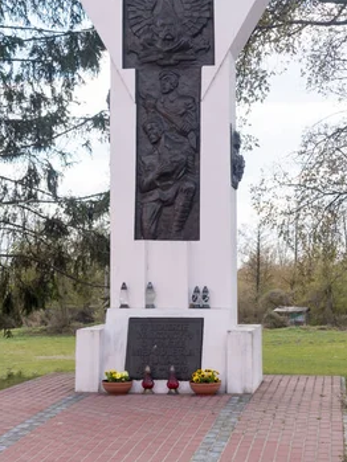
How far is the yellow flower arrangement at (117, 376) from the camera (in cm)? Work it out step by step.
Opposite edges: (104, 378), (130, 378)
Physical size: about 31.6 cm
Size in pixels = 130 - 104 = 26 px
Focal length: about 940 px
Distance from the camera = focal length * physical size / size in pixels = 940 * 31.6 / 26 = 1142.5 cm
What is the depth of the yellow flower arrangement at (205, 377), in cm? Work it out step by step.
Opposite edges: (191, 375), (219, 376)
Physical size: about 33.2 cm
Size in pixels = sqrt((219 - 191)^2 + (376 - 375)^2) = 28 px
Distance from the camera = focal length * physical size / size in pixels = 940 * 33.2 / 28 = 1114.6 cm
